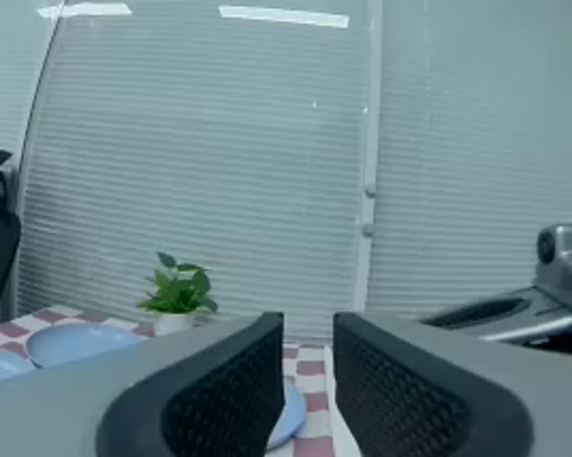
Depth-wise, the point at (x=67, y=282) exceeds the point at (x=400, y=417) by 83.9 cm.
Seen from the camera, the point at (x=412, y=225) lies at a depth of 86.4 cm.
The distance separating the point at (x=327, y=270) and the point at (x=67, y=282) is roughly 78.9 cm.
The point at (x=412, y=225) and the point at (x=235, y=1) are 87.0 cm apart.
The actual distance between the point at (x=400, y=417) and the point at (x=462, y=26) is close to 114.6 cm.
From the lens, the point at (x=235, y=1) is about 83.6 cm away.
